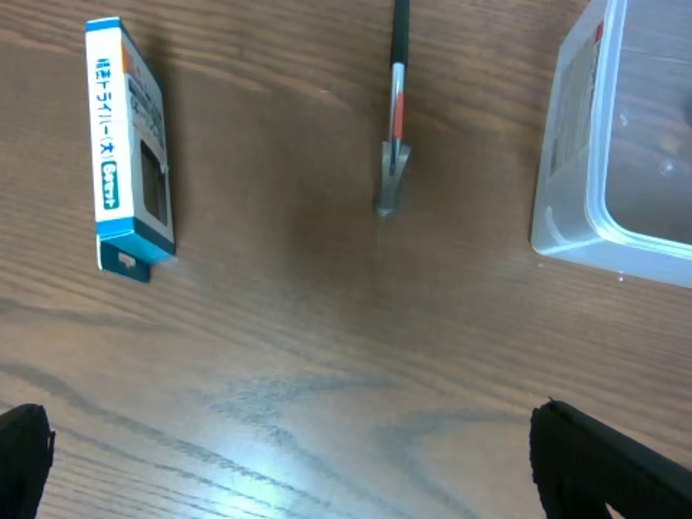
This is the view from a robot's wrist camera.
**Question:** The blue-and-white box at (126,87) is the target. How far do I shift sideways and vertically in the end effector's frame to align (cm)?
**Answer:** Move 9.9 cm to the left and 4.4 cm up.

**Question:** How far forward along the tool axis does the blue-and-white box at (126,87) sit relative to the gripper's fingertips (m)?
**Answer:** That'd be 0.211 m.

